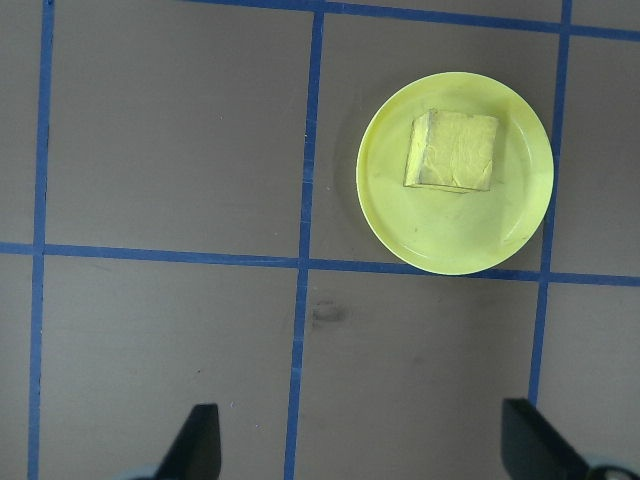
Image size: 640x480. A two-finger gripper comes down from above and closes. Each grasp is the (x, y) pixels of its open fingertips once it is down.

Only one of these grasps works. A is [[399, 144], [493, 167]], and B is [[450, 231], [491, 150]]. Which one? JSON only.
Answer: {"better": "A", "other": "slips"}

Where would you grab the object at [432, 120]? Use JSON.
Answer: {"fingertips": [[433, 197], [461, 111]]}

